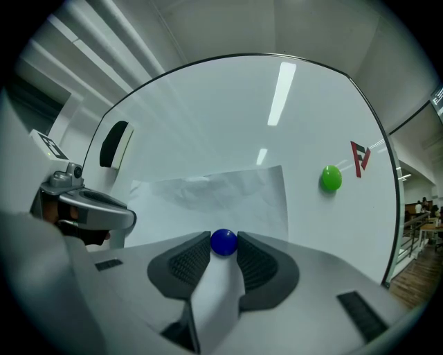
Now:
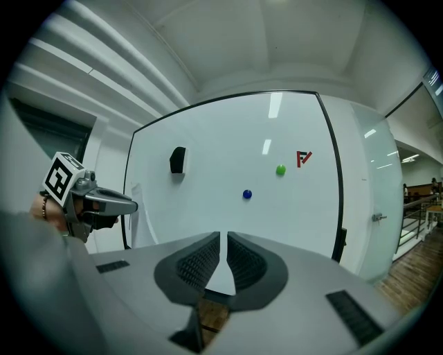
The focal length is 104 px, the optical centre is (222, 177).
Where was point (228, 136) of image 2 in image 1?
[205, 99]
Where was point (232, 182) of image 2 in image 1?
[193, 203]
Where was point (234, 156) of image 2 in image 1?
[210, 134]
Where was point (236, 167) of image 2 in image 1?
[210, 161]
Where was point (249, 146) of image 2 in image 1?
[250, 115]
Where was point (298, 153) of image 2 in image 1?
[354, 146]
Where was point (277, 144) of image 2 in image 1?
[314, 119]
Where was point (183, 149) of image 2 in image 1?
[124, 126]
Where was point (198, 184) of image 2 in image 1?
[130, 193]
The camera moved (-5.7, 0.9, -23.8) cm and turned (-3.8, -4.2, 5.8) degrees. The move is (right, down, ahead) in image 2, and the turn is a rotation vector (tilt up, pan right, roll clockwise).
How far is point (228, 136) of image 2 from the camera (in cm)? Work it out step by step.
Match in image 1: (205, 99)
Lens distortion: too large to triangulate
Depth ≈ 39.6 cm
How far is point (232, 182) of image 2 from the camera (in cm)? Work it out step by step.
Match in image 1: (193, 203)
Lens distortion: small
Corrected for the turn = (193, 203) rotated by (3.8, 4.2, -5.8) degrees = (204, 198)
Disparity in x = 204 - 232 = -28 px
Pixels from centre = 204 - 222 = -18 px
Depth = (focal length × move right - pixels from centre × move ahead) / disparity = (104 × (-5.7) - (-18) × (-23.8)) / (-28) = (-592.8 - 428.4) / (-28) = -1021.2 / (-28) = 36.5 cm
